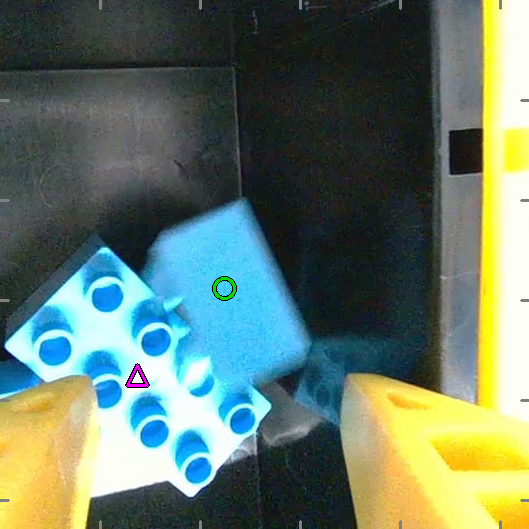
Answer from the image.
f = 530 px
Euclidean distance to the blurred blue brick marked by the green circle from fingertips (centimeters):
4
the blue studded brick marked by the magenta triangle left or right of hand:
left
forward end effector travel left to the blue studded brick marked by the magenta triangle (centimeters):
3
